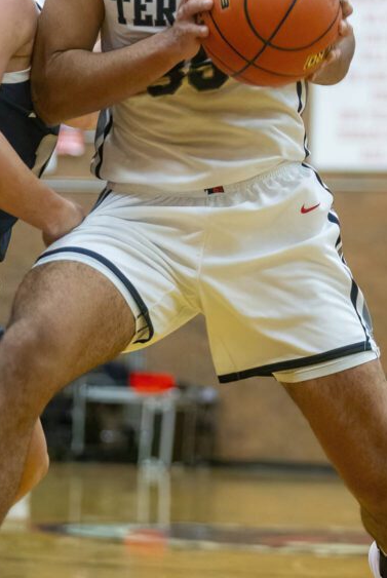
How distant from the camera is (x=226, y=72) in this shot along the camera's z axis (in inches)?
125

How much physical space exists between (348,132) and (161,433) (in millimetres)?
3694

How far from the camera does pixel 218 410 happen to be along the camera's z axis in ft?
50.8

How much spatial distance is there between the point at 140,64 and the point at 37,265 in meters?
0.49

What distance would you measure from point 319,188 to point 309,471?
1204 centimetres

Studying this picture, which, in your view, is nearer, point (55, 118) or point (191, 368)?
point (55, 118)

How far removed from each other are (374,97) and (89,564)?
9.77 metres

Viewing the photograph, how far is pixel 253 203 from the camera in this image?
10.9 feet

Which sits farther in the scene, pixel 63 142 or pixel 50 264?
pixel 63 142

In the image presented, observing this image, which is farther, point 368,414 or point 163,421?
point 163,421

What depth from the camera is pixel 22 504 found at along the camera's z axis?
365 inches

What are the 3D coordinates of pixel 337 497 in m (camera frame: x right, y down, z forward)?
(1.14, 1.65, 11.64)

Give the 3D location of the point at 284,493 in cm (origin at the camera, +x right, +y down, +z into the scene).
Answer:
(75, 167, 1203)

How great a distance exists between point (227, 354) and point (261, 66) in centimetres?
68

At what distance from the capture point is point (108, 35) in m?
3.45

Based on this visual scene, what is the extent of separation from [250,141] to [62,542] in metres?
4.04

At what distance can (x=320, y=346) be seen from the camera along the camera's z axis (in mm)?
3279

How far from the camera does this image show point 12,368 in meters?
2.92

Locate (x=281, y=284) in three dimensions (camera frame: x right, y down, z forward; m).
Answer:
(0.20, -0.01, 3.30)

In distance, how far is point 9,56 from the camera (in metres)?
3.24

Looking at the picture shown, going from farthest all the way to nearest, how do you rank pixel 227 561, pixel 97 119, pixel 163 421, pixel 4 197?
pixel 163 421, pixel 227 561, pixel 97 119, pixel 4 197

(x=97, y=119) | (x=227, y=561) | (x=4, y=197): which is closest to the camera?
(x=4, y=197)

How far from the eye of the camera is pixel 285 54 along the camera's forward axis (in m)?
3.14
